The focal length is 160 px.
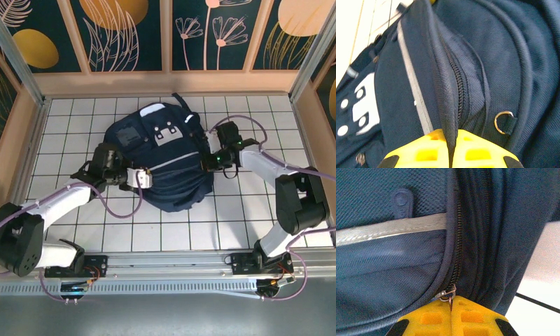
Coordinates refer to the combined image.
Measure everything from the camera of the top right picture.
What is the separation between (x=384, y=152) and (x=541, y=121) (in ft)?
0.56

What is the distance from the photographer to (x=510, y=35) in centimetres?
13.5

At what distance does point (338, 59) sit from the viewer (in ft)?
1.73

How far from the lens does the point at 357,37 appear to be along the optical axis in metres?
0.55

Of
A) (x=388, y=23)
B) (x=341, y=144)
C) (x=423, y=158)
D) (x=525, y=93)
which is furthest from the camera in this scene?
(x=388, y=23)

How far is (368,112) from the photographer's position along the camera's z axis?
9.26 inches

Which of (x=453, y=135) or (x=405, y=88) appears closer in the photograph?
(x=453, y=135)

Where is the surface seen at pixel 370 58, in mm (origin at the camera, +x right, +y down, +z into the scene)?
(-149, -49, 296)

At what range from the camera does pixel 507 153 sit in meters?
0.07

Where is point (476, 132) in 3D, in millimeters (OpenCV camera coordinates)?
(22, 37, 120)

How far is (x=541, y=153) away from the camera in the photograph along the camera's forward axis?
0.11m

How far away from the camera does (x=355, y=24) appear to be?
0.61 m

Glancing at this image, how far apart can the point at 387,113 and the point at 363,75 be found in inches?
5.26

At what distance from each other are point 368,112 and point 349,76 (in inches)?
4.26

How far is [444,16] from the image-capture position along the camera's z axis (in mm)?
190

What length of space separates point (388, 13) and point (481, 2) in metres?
0.38

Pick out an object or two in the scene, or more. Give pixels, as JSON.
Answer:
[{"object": "metal ring", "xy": [504, 121]}]

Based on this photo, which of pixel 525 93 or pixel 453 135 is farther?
pixel 525 93
